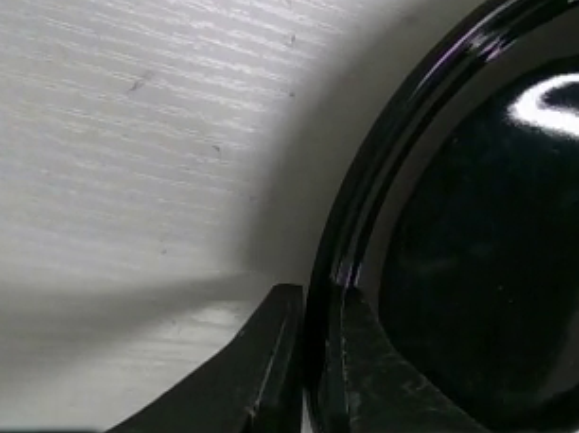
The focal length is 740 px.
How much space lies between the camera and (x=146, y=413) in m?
0.086

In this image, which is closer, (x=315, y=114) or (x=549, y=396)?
(x=315, y=114)

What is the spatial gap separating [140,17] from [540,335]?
12.6cm

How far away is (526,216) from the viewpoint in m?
0.170

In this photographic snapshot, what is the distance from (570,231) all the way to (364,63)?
0.235 feet

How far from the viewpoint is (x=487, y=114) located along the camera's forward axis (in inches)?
6.15

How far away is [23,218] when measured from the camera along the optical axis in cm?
12.9

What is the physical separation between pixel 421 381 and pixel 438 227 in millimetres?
71

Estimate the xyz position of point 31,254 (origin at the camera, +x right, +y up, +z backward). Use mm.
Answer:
(-44, -7, -131)

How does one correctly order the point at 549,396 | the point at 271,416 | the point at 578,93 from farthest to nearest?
the point at 549,396 → the point at 578,93 → the point at 271,416

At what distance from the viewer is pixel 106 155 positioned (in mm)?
131

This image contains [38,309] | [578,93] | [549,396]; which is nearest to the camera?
[38,309]

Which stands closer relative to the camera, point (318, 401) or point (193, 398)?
point (193, 398)

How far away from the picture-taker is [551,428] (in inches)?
7.83

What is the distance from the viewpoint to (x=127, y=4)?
124 millimetres

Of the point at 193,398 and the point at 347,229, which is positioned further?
the point at 347,229

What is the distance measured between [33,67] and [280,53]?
43mm

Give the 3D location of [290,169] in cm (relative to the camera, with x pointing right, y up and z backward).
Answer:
(0.0, 0.9, -14.7)

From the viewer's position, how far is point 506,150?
0.529 ft

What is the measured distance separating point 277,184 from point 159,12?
0.040m

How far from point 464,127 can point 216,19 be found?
0.057 m

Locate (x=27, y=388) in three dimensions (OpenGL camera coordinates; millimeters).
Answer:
(-48, -32, -139)

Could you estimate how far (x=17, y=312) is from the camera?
13.4 cm
